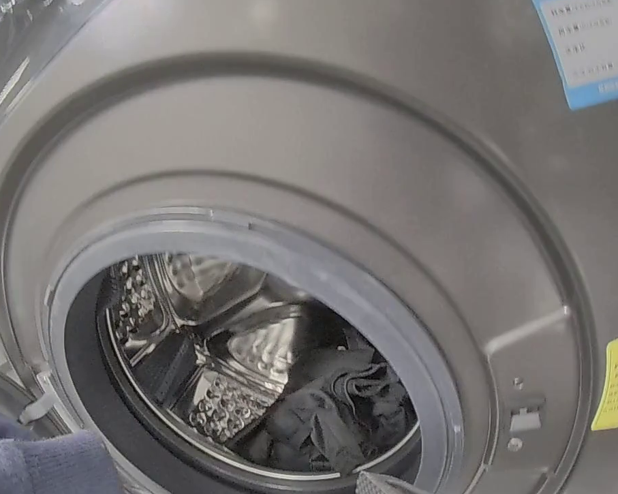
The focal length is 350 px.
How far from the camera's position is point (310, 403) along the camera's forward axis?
15.35 inches

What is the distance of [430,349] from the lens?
0.165 meters

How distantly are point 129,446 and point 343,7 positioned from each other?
1.247 ft

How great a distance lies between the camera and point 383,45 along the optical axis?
4.91 inches

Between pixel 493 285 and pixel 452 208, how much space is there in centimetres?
3.9

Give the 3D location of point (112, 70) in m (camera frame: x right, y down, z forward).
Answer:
(-0.084, -0.086, 0.140)

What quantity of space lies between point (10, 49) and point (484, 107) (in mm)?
224

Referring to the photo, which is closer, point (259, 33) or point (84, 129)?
point (259, 33)

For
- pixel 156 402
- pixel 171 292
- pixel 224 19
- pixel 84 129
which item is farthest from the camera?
pixel 171 292

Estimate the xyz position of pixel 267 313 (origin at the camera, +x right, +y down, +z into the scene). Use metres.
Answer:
(-0.061, 0.101, 0.536)

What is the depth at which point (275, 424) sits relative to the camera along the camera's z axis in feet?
1.353

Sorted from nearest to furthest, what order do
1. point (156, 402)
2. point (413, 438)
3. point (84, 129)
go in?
1. point (84, 129)
2. point (413, 438)
3. point (156, 402)

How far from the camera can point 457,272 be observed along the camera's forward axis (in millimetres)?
157

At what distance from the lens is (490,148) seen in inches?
5.17

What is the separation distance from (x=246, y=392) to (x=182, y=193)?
0.472 meters

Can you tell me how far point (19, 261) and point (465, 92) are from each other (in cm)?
29.4

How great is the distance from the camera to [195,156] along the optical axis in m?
0.160

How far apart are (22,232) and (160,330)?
0.389 meters

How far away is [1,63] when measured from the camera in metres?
0.139

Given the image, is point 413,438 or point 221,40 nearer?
point 221,40

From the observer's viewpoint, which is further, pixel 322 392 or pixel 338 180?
pixel 322 392

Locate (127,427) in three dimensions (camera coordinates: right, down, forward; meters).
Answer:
(-0.176, 0.184, 0.295)

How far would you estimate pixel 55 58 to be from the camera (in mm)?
137
